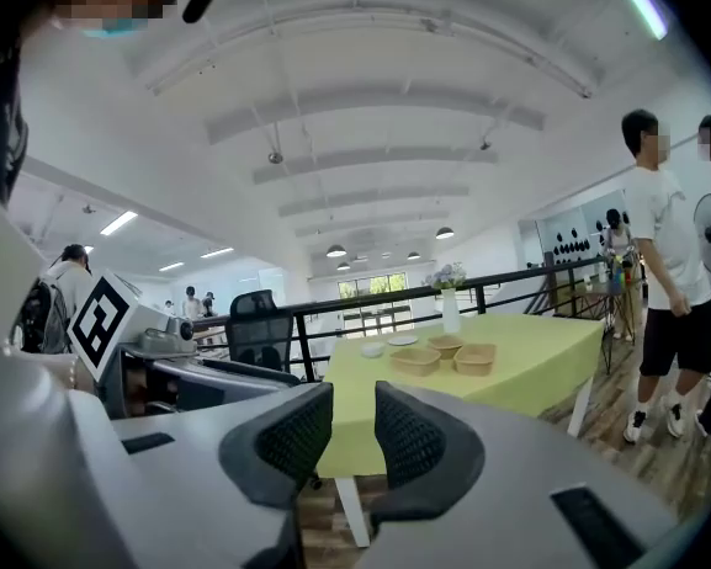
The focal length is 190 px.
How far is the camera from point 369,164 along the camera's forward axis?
349.2cm

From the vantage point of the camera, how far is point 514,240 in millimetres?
3719

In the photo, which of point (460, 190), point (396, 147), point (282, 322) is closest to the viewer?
point (282, 322)

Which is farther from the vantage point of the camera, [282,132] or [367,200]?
[367,200]

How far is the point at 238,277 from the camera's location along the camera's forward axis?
16.311 feet

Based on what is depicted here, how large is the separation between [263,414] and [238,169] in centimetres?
407.6

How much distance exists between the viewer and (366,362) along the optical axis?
2.299 ft

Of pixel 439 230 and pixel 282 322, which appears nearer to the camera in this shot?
pixel 282 322

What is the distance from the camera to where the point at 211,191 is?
2221 millimetres

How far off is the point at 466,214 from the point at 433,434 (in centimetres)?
642.2

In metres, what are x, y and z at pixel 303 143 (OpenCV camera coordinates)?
(-0.864, -2.393, 2.649)

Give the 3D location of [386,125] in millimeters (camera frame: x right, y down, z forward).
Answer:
(517, -2637, 2507)

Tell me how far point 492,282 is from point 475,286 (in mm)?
166

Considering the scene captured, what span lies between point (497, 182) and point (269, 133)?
5041mm

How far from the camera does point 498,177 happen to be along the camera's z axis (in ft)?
11.757

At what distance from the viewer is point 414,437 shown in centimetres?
6.4

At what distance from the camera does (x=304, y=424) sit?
7.4 centimetres

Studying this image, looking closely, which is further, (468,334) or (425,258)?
(425,258)

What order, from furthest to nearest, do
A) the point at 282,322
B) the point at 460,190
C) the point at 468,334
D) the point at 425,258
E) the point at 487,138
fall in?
the point at 425,258 > the point at 460,190 > the point at 487,138 > the point at 282,322 > the point at 468,334

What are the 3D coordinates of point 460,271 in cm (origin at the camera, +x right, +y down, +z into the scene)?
(53.9, -6.8, 88.6)

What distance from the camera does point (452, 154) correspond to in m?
3.303

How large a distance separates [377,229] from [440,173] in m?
2.577

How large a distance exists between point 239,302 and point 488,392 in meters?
1.347
